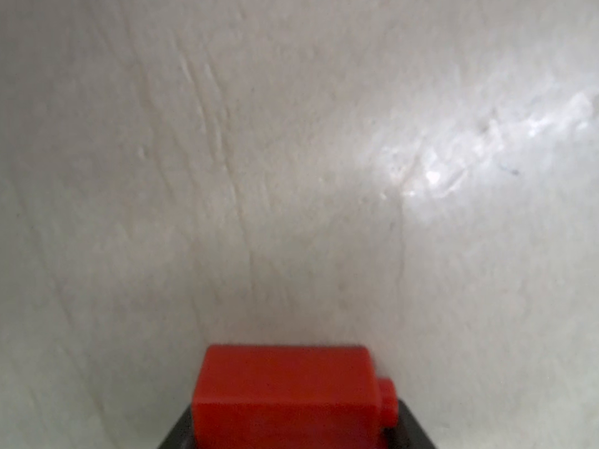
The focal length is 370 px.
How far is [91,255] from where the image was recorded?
0.08 meters

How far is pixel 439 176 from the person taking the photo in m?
0.07

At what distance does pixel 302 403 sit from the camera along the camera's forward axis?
3.01 inches

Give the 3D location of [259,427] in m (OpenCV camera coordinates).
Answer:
(-0.008, 0.039, 0.078)

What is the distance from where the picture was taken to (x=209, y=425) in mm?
78

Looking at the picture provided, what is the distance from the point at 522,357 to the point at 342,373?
45 millimetres

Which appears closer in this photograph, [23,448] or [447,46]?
[447,46]

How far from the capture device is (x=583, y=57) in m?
0.07

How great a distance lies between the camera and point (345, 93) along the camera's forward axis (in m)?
0.07

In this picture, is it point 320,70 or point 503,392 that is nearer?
point 320,70

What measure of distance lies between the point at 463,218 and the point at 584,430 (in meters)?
0.07

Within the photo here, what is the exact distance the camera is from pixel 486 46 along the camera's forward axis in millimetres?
66

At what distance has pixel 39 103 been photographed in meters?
0.07

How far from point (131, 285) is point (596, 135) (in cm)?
9.9

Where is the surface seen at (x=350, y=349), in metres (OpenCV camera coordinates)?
(0.012, 0.027, 0.088)
